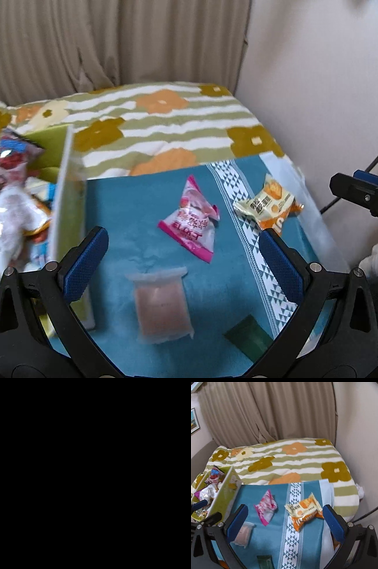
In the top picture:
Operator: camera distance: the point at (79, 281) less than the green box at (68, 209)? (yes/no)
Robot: Yes
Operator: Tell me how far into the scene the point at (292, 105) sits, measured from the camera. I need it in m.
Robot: About 0.796 m
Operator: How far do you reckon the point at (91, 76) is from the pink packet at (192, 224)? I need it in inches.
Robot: About 47.1 in
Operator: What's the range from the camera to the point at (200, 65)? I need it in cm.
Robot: About 110.5 cm
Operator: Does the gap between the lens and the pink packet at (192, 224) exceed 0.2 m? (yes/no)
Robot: Yes
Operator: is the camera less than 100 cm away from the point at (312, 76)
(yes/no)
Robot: Yes
